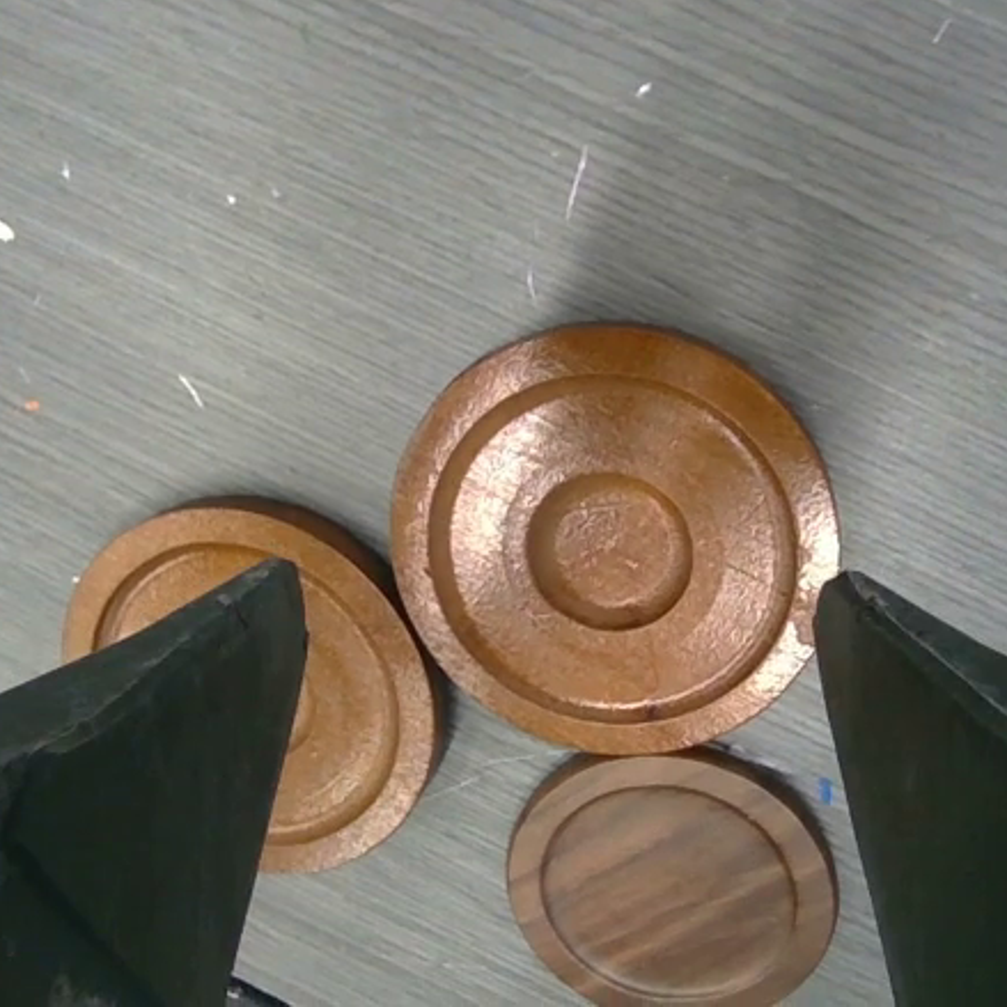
Q1. the brown coaster located at (613,492) how wide
[millimetres] A rough figure will do. Leave out the unit.
A1. 107

